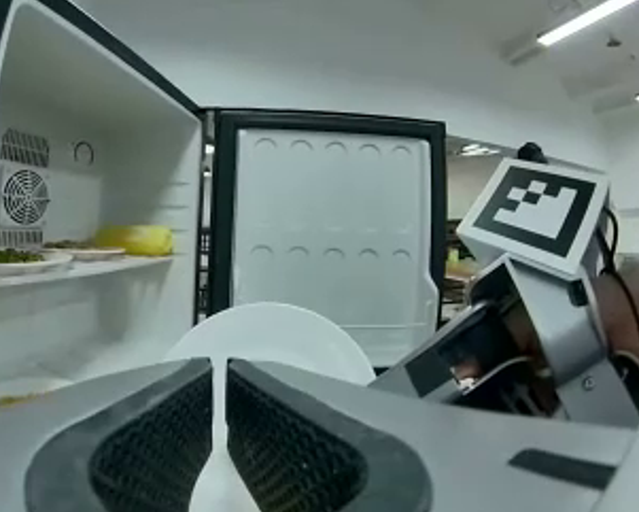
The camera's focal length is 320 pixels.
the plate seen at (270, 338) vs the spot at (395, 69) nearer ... The plate seen at (270, 338).
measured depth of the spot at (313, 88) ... 287 cm.
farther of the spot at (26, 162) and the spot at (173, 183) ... The spot at (173, 183).
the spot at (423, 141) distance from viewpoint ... 56 cm.
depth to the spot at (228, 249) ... 50 cm.
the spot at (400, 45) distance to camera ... 308 cm.
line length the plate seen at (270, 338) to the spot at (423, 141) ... 48 cm.
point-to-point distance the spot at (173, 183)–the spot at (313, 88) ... 282 cm.
